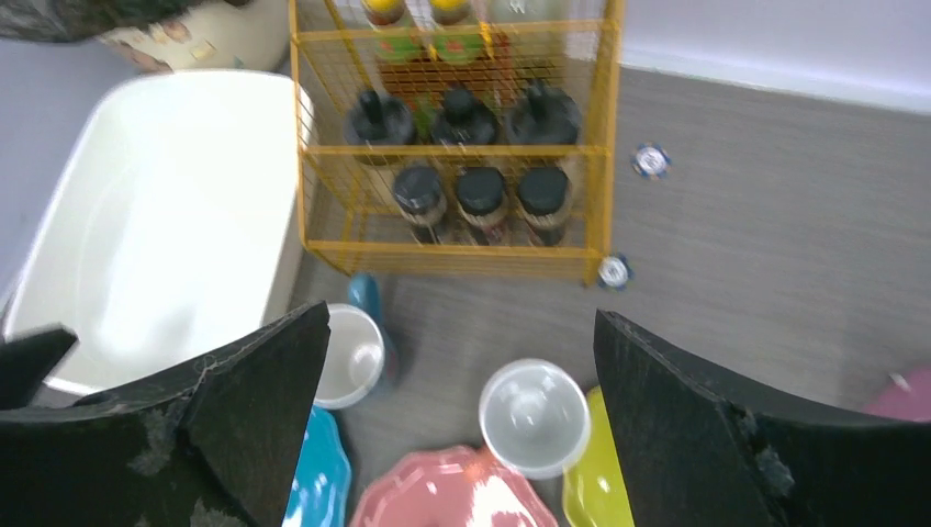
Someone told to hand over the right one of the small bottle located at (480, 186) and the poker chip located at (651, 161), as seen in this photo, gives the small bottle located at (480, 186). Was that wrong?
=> yes
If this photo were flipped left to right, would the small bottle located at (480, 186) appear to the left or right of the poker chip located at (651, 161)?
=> right
